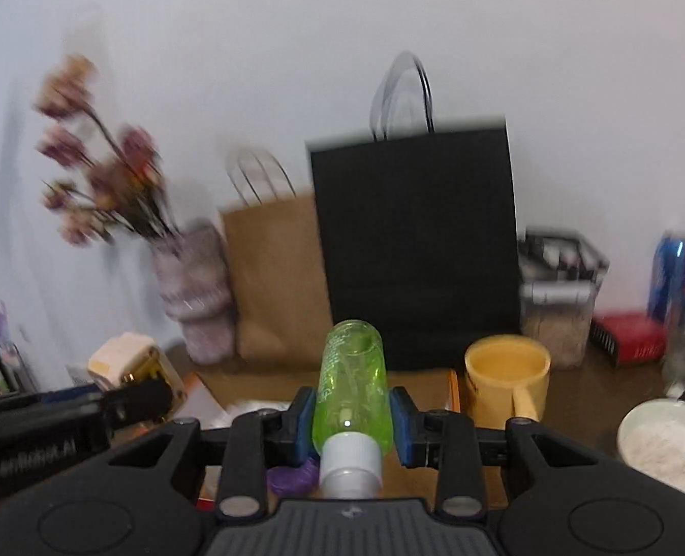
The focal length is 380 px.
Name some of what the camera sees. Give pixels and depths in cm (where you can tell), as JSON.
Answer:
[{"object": "green transparent bottle", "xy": [352, 387]}, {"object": "yellow mug", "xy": [507, 377]}, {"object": "brown paper bag", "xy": [276, 275], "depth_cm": 59.1}, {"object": "black paper bag", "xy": [415, 244], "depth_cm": 45.7}, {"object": "brown table", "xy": [581, 392], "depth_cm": 39.1}]

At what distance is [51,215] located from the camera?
34.30 inches

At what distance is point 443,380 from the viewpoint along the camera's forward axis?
37.9 centimetres

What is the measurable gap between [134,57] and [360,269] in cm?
66.7

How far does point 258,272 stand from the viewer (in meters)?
0.609

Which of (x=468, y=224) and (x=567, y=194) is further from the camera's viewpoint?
(x=567, y=194)

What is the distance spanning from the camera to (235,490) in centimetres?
5.9

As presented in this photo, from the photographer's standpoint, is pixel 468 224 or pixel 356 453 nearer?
pixel 356 453

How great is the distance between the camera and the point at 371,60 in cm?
49.3

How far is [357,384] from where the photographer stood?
133mm

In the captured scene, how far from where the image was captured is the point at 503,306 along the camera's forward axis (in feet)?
1.436

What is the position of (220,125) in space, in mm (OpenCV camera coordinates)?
(-214, -271, 606)

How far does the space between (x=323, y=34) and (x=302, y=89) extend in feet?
0.319

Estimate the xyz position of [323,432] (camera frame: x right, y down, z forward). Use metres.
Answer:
(-0.006, 0.050, 0.116)

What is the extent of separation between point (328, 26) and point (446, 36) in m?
0.180

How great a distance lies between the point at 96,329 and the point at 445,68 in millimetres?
1097

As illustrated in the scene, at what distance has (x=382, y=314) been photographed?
1.643 feet

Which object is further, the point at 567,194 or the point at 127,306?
the point at 127,306
